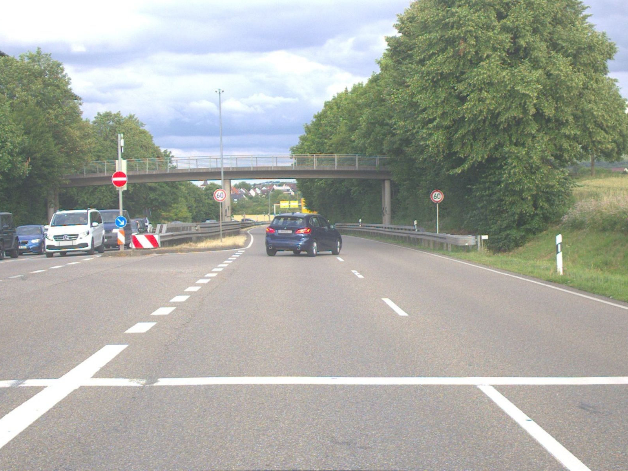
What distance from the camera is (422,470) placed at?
7863mm

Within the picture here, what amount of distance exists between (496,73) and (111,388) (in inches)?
1678

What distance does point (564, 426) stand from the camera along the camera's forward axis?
31.2 ft

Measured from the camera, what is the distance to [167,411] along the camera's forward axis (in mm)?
10354

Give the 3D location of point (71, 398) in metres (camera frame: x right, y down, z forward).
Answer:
(-1.99, 1.33, 11.03)

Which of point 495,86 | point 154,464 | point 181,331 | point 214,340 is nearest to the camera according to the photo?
point 154,464

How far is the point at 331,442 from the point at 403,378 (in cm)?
351

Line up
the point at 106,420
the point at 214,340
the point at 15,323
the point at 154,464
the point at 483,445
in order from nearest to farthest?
the point at 154,464, the point at 483,445, the point at 106,420, the point at 214,340, the point at 15,323

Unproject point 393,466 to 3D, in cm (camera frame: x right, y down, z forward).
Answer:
(47, 137, 805)

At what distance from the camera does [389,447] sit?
867 cm

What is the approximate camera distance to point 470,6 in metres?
54.9

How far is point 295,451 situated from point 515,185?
45854mm

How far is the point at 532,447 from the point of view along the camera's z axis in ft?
28.9

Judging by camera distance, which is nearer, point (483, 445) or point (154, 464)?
point (154, 464)

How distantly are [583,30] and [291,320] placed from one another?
40.1m

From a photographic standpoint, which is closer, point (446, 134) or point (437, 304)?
point (437, 304)

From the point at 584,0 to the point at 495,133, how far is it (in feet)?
27.9

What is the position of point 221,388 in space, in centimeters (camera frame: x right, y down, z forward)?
(-80, 131, 1155)

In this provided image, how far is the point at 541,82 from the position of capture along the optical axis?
5248cm

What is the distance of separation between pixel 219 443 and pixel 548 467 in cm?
215

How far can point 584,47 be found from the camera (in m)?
55.1

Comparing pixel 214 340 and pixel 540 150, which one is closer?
pixel 214 340

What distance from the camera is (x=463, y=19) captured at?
53524 millimetres
